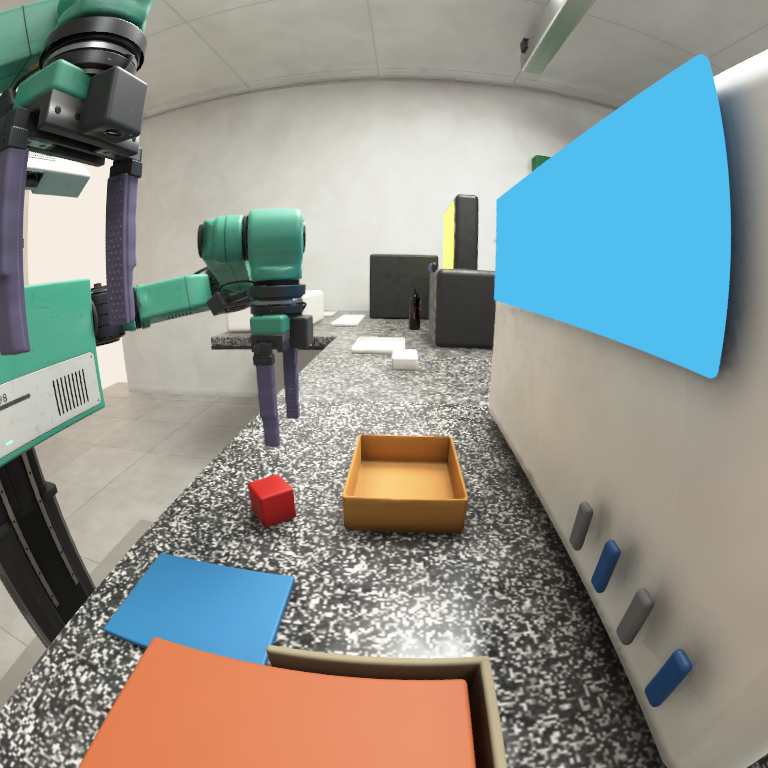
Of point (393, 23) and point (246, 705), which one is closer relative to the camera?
point (246, 705)

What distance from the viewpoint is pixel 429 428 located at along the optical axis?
0.823m

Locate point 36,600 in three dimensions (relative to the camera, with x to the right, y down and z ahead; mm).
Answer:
(-649, 404, 421)

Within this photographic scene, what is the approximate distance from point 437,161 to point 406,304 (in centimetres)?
155.8

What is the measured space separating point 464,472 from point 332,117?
365.5cm

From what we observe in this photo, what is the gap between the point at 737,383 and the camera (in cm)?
15.6

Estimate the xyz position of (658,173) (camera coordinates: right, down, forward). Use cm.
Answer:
(18.6, -14.2, 18.5)

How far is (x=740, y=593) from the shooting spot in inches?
4.95

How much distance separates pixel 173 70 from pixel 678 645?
163.62 inches

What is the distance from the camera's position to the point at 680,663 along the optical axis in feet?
0.438

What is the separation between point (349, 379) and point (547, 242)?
33.64 inches

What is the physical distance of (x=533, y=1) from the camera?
4.879 ft

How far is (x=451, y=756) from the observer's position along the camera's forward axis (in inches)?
5.33

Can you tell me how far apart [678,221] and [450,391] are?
0.917m

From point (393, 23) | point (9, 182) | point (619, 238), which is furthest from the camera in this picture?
point (393, 23)

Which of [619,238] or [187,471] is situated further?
[187,471]

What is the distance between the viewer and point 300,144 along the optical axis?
3116mm

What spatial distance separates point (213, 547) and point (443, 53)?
365.2 cm

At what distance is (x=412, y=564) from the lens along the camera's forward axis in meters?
0.418

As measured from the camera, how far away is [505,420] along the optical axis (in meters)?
0.699

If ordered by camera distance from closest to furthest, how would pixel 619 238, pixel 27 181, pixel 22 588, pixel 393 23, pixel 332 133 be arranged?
pixel 619 238 < pixel 27 181 < pixel 22 588 < pixel 393 23 < pixel 332 133

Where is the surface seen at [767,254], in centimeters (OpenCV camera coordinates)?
(20.6, -7.0, 12.3)

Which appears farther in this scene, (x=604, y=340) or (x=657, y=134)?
(x=604, y=340)
